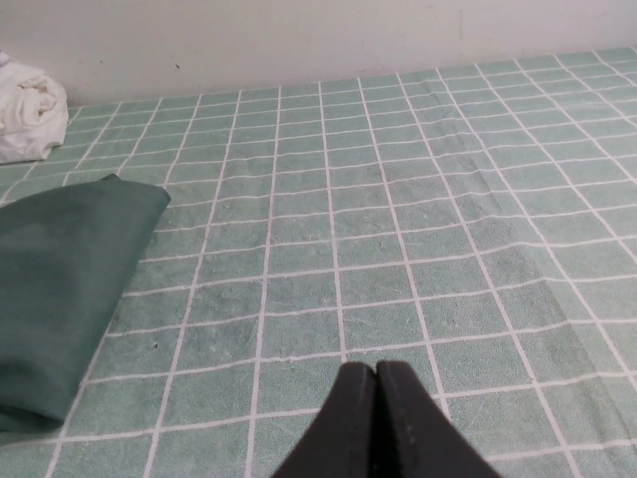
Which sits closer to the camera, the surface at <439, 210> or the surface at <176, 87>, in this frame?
surface at <439, 210>

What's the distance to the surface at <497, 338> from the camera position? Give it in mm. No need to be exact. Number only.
333

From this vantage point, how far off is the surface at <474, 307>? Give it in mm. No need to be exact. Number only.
356

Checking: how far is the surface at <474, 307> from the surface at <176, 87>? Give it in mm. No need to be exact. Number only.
537

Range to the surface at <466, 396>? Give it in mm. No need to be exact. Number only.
300

